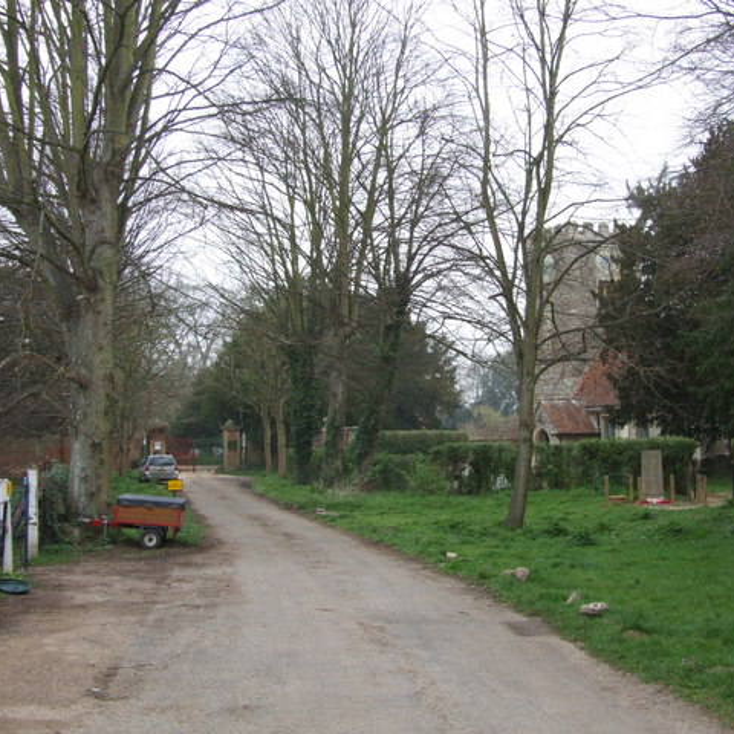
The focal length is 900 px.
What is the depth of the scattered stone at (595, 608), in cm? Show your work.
Edge pixels: (578, 611), (609, 607)
Physical size: about 35.9 cm
Size in the image = sqrt((609 - 578)^2 + (611 - 607)^2) = 31 px
Depth = focal length * physical size / size in the image = 900 * 35.9 / 31 = 1042.3 cm
